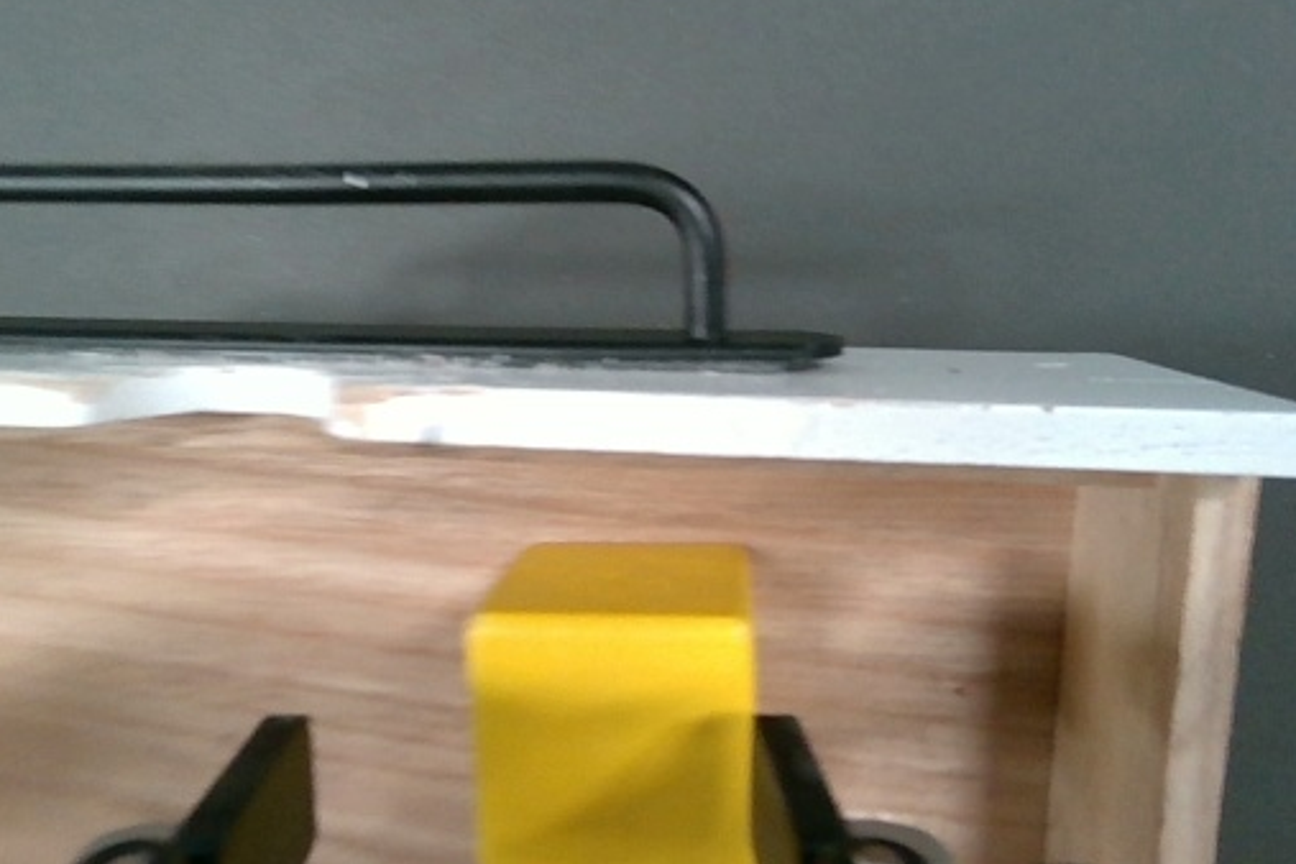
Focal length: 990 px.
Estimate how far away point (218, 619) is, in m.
0.233
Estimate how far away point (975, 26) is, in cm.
29.3
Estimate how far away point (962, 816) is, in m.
0.221
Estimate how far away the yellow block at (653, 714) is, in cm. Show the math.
Actual size ≈ 4.5 cm
Edge pixels: (476, 714), (752, 714)
Size in pixels = 752 - 476 = 276 px
Distance from the camera = focal length × actual size / size in pixels = 990 × 4.5 / 276 = 16.1 cm
